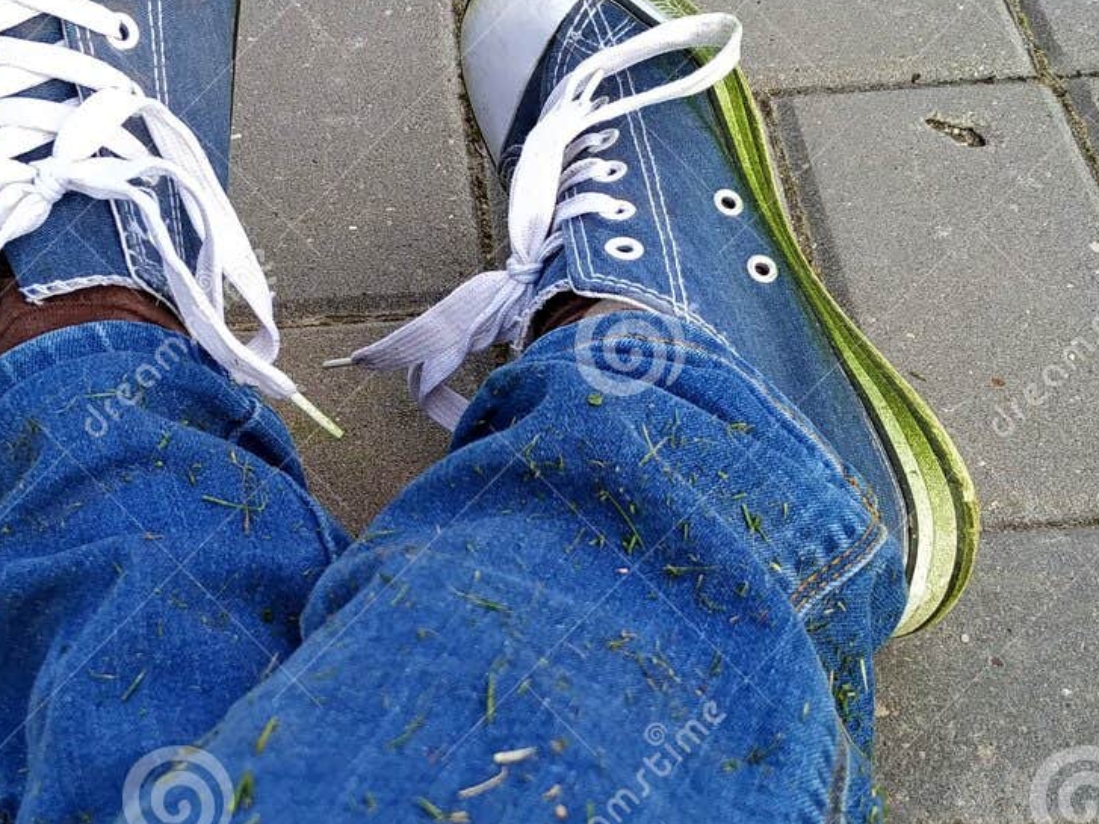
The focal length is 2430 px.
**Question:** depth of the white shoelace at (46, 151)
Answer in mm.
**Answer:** 641 millimeters

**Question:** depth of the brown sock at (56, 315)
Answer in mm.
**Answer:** 592 millimeters

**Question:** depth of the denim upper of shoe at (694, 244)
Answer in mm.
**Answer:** 614 millimeters

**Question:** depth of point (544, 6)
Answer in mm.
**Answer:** 697 millimeters

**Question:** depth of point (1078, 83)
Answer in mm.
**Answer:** 735 millimeters

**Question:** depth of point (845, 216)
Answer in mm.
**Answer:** 701 millimeters

